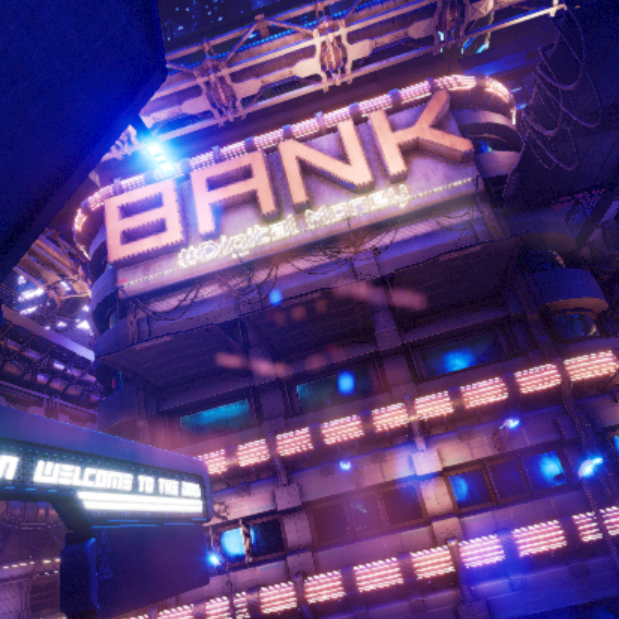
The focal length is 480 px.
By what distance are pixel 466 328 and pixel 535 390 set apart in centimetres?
333

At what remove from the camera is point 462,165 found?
19584mm

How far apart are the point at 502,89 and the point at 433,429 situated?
16.3 meters

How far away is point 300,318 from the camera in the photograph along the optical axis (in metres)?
16.4

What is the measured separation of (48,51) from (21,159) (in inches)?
36.9

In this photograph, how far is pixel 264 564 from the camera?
1605 cm

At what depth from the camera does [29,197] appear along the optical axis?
4551 mm

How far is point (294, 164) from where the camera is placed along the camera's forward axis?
20.4 metres

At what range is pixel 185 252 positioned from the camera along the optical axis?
20.5 meters

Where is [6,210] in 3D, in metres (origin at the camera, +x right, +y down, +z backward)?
(-2.77, -0.89, -4.42)

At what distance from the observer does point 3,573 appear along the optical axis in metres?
36.0

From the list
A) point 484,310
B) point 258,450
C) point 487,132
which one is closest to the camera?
point 258,450

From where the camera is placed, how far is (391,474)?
16.4m

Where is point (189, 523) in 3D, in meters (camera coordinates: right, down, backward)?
(-1.54, 2.77, -6.04)

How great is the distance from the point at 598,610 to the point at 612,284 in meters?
15.9

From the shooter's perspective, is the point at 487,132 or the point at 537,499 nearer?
the point at 537,499

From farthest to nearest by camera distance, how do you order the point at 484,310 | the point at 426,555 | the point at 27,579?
the point at 27,579, the point at 484,310, the point at 426,555

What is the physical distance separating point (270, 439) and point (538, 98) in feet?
44.3

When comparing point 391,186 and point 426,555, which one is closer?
point 426,555

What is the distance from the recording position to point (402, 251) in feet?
64.9

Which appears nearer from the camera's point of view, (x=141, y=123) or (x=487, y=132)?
(x=141, y=123)

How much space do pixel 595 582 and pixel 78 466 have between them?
16088 millimetres

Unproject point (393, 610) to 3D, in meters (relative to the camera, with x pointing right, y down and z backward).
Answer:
(2.67, 9.59, -14.76)
